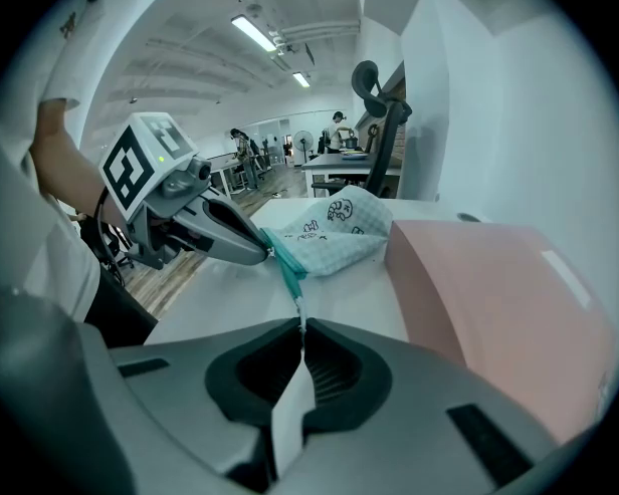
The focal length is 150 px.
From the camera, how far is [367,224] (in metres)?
0.200

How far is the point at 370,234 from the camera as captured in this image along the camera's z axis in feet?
0.667

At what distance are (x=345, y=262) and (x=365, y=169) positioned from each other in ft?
3.498

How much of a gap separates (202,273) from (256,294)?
103 millimetres

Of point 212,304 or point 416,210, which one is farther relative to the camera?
point 416,210

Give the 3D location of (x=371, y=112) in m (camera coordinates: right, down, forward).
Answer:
(0.301, -0.646, 0.552)

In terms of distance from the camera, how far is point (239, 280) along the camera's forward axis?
0.182 meters

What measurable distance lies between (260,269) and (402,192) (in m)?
0.798

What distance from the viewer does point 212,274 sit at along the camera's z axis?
0.632 ft

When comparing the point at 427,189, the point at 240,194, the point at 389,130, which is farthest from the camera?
the point at 240,194

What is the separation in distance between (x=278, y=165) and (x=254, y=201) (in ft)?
9.319

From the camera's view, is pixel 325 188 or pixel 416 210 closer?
pixel 416 210

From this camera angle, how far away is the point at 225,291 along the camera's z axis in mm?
168

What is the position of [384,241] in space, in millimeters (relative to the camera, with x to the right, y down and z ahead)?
(101, -8, 193)

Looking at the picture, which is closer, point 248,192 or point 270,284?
point 270,284

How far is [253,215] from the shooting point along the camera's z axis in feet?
1.118

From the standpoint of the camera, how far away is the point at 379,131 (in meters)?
1.786

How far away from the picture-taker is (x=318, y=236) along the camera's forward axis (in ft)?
0.602

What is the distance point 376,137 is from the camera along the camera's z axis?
194.6 centimetres

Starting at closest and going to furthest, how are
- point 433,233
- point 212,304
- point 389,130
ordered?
point 433,233, point 212,304, point 389,130

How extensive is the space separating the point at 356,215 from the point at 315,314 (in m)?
0.141

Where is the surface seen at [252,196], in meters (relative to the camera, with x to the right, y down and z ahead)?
(-1.324, -1.198, 3.292)

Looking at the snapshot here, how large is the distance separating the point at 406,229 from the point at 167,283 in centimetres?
213.8
